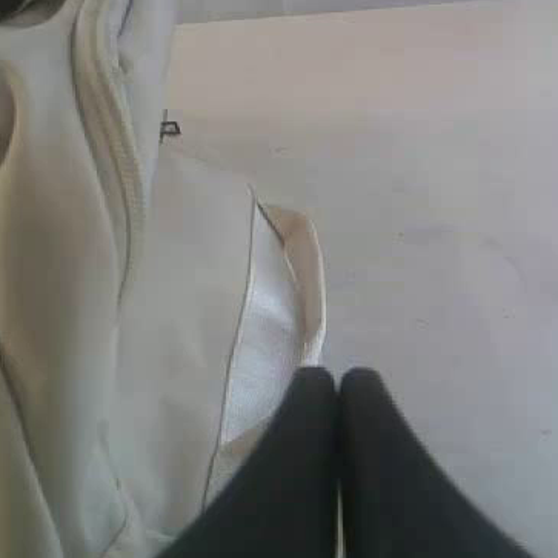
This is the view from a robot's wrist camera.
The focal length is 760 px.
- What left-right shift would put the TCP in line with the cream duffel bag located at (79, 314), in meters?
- left 0.06 meters
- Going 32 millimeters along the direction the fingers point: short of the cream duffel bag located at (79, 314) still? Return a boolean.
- true
